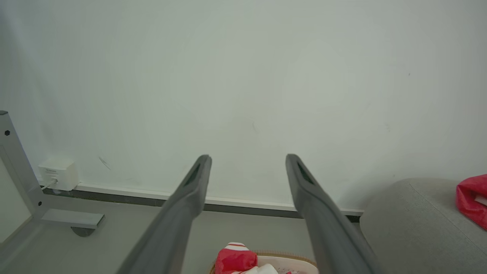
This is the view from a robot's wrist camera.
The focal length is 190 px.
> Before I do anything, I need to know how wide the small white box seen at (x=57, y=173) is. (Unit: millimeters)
104 millimeters
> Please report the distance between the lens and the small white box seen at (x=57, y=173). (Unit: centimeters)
56.5 centimeters
